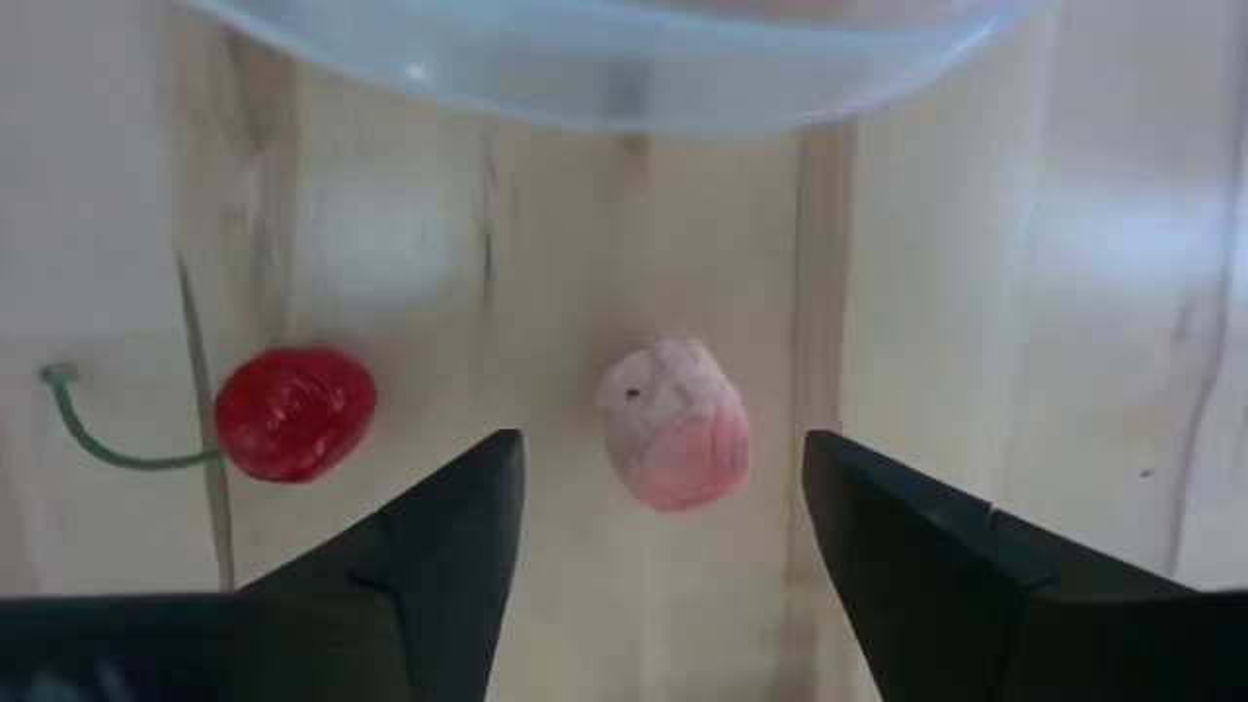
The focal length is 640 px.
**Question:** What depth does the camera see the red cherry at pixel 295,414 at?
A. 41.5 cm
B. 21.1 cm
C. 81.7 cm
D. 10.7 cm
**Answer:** D. 10.7 cm

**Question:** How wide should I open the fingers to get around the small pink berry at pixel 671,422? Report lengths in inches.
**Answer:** 1.0 in

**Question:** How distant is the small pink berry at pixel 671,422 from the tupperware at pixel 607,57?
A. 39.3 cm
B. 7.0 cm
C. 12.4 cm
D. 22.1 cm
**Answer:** B. 7.0 cm

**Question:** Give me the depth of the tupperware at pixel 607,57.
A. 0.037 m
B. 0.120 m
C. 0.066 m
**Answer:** B. 0.120 m

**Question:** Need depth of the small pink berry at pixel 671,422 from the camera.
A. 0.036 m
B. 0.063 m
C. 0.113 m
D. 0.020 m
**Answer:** C. 0.113 m

